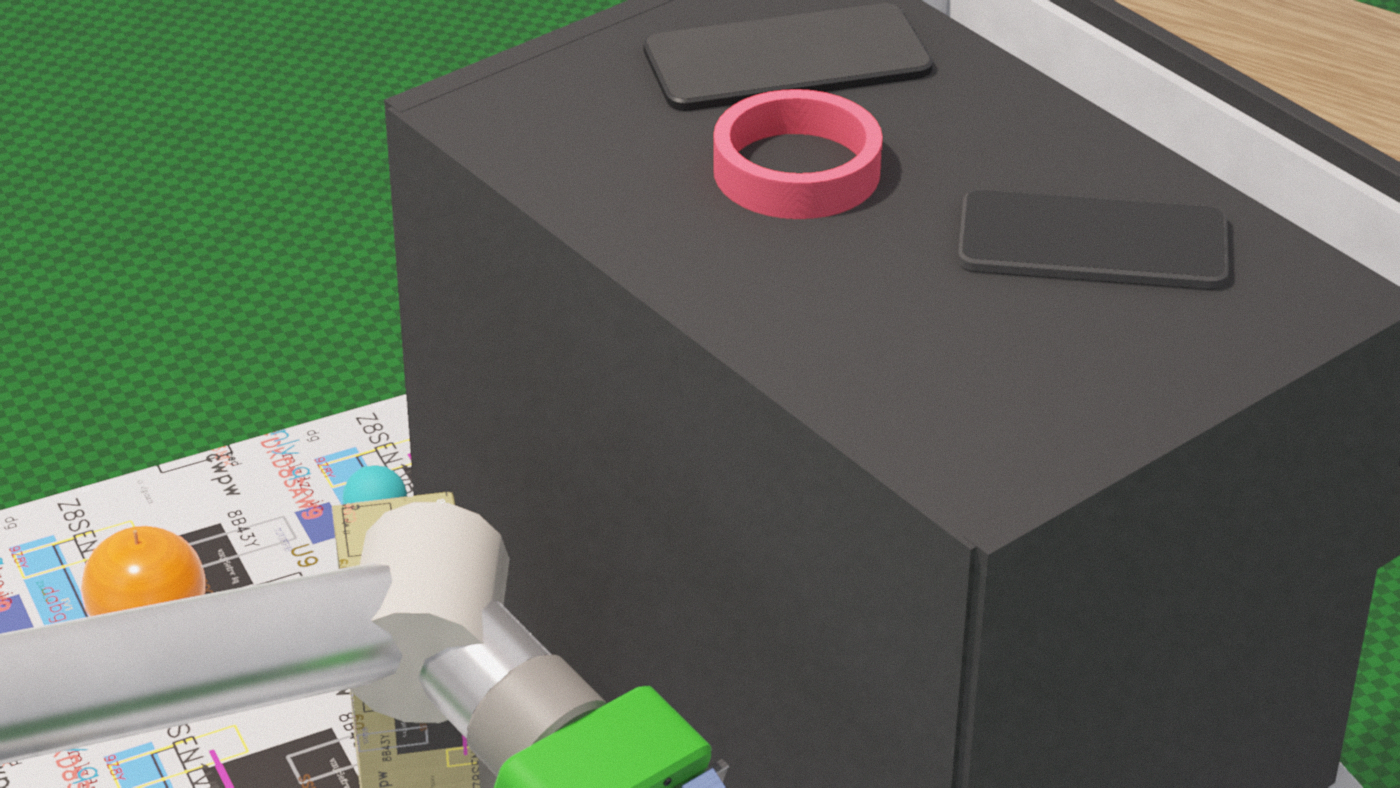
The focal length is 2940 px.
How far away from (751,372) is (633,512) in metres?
0.179

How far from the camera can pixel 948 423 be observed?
4.821 ft

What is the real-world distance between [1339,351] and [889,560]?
26.5 centimetres

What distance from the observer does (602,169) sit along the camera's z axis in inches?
64.76

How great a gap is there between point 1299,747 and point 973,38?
460mm

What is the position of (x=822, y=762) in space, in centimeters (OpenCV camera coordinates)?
(6.6, 19.9, 159.1)

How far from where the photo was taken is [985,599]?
141.0 centimetres

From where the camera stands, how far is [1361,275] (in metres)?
1.569

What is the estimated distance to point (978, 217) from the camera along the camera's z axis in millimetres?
1596

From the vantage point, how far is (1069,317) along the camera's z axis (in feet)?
5.049

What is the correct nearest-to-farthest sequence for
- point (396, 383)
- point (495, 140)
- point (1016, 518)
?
1. point (1016, 518)
2. point (495, 140)
3. point (396, 383)

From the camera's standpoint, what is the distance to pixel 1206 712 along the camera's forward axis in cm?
161.8

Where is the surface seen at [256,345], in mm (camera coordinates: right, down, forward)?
(-489, -54, 3245)

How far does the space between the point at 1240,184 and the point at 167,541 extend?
2.288 feet

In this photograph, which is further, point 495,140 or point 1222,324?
point 495,140

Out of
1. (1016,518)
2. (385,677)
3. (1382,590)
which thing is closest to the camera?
(1016,518)

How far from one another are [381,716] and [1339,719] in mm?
561

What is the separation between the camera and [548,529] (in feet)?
5.718

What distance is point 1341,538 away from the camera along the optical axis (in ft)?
5.310

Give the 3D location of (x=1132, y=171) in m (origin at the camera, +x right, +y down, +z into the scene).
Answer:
(0.242, -0.124, 1.646)

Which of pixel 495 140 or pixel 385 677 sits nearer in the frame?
pixel 385 677

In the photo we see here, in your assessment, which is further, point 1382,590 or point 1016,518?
point 1382,590

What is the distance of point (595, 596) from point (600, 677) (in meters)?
0.064
